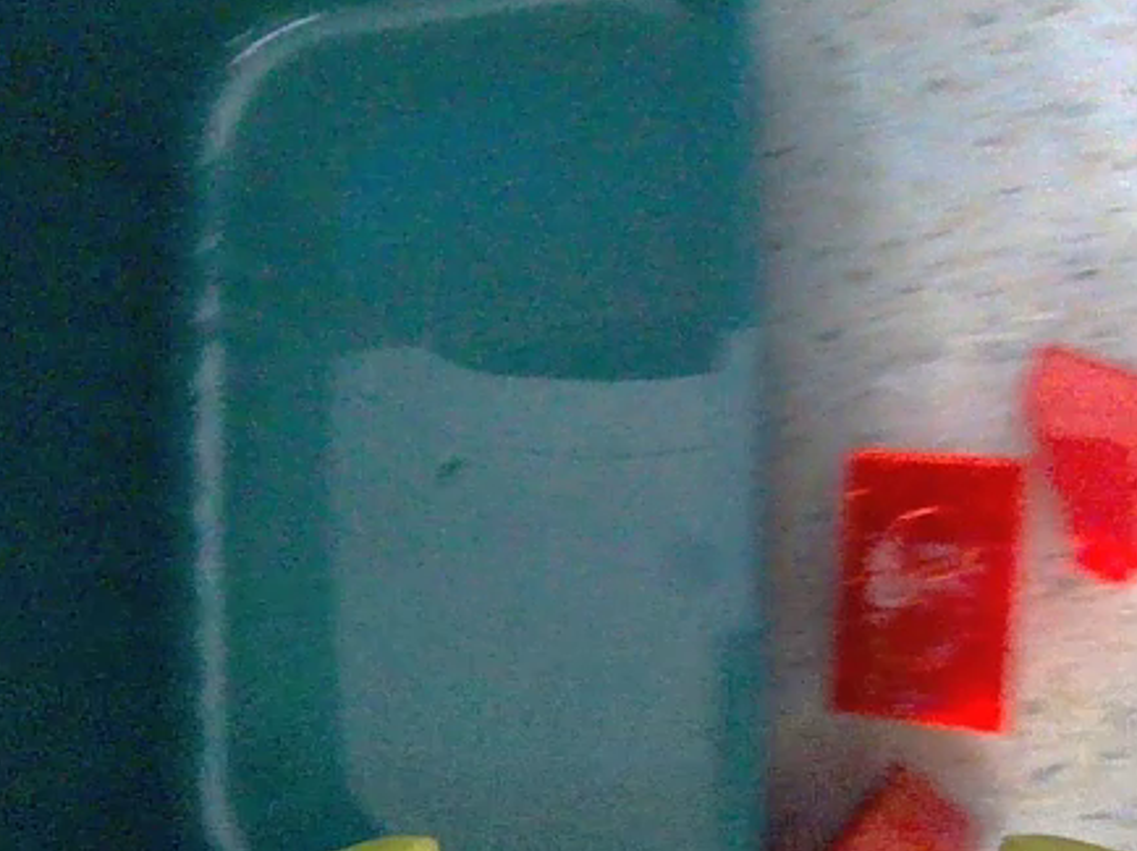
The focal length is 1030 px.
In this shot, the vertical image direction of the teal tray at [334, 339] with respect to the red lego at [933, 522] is up.
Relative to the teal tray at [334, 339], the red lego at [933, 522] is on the right in the image.
